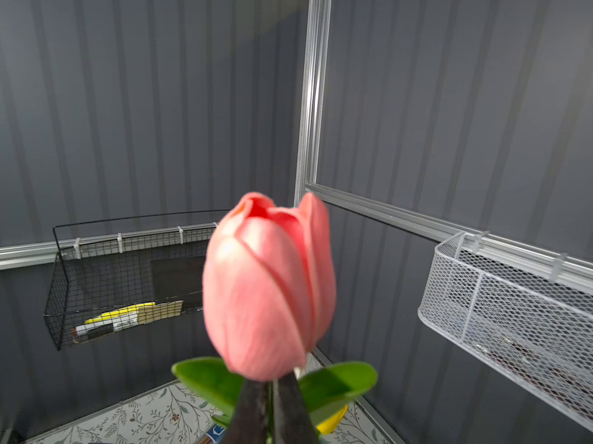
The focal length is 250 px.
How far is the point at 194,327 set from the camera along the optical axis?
0.666 metres

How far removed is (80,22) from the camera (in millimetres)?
386

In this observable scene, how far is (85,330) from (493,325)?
0.601m

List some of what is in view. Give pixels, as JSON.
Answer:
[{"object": "coral-pink tulip", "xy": [269, 284]}]

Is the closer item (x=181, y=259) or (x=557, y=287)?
(x=557, y=287)

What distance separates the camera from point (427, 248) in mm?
483

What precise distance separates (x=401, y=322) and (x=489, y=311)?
0.770 feet

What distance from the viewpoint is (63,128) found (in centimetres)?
40.7

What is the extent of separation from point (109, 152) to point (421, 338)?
70.2cm

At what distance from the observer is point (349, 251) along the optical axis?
639 millimetres

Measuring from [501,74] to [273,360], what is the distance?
0.476 metres

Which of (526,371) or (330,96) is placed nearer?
(526,371)

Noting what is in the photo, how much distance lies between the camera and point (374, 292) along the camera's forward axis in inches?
23.27

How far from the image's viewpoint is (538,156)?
0.349 m

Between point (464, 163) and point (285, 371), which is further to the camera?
point (464, 163)

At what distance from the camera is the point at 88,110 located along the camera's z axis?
420 millimetres

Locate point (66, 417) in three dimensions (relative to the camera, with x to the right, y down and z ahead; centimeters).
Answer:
(-53.7, 42.6, 53.6)

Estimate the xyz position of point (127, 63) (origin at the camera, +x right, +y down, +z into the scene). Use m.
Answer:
(-0.320, -0.279, 0.436)
